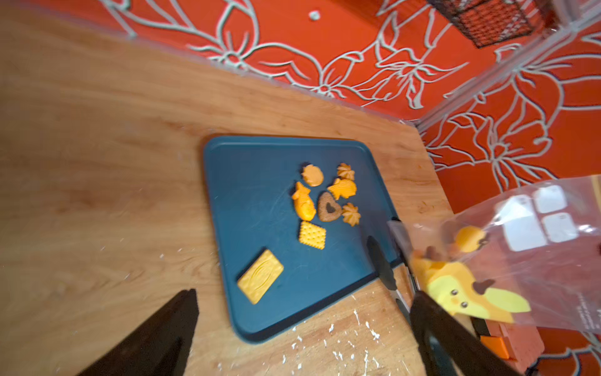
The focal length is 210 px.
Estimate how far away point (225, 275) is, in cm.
25.7
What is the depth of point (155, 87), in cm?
31.6
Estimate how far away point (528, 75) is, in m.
0.585
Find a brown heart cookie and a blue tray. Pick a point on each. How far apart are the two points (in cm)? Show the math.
Brown heart cookie: at (328, 209), depth ≈ 37.4 cm
Blue tray: at (253, 167), depth ≈ 34.2 cm
Offset in the image plane ≈ 14.3 cm
Depth offset = 37.4 − 34.2 = 3.2 cm
Total distance = √(offset in the image plane² + depth offset²) = √(14.3² + 3.2²) = 14.7 cm
